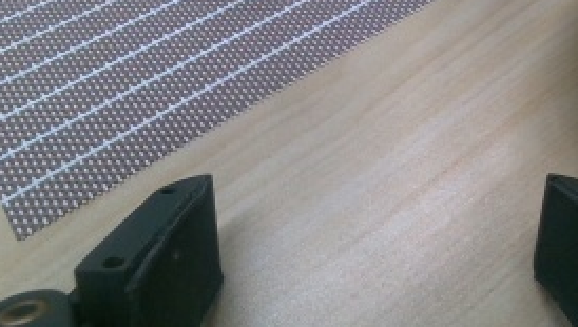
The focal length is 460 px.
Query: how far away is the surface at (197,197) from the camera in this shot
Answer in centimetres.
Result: 8.5 centimetres or so.
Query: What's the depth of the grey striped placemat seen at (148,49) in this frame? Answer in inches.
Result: I'd say 5.7 inches.
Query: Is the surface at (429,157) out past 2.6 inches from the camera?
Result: Yes
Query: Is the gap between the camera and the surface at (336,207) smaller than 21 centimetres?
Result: Yes
